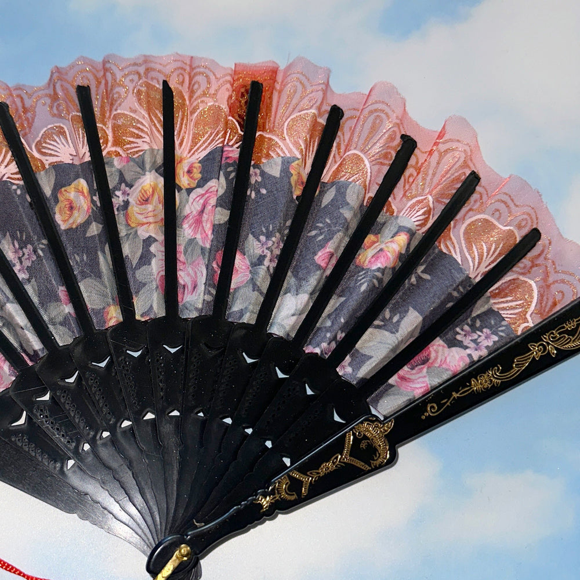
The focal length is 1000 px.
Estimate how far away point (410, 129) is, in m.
0.460
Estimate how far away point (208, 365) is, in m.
0.432
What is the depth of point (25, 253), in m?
0.446
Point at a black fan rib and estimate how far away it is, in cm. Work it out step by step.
Position in the image: (106, 203)
Edge pixels: (82, 87), (130, 320)
Span in pixels = √((130 − 82)² + (320 − 87)²) = 238 px
Real span ≈ 10.6 cm
Depth = focal length × real span / span in pixels = 1000 × 10.6 / 238 = 44.5 cm
